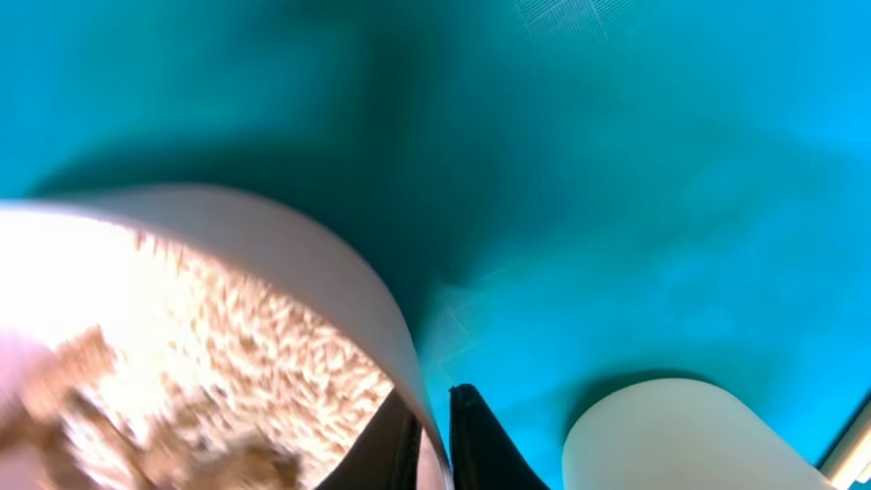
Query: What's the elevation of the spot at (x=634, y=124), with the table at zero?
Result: It's 0 centimeters up.
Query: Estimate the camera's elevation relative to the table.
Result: It's 10 centimeters up.
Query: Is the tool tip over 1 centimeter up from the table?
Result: Yes
